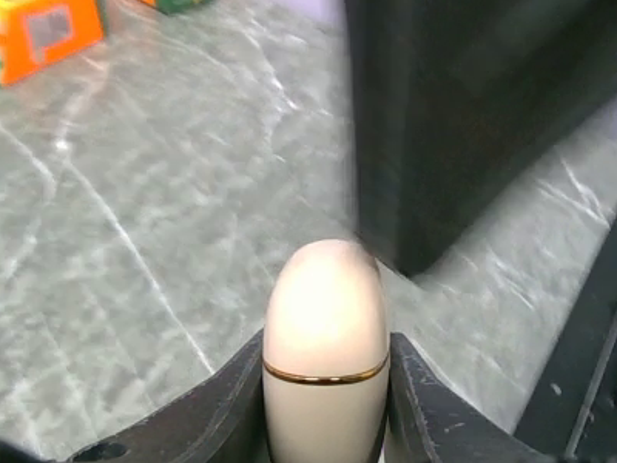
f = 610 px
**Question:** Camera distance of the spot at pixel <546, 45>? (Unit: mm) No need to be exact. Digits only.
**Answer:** 101

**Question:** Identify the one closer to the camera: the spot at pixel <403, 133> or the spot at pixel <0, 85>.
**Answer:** spot at pixel <403, 133>

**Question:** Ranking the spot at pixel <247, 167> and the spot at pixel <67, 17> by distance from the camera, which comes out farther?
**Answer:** spot at pixel <67, 17>

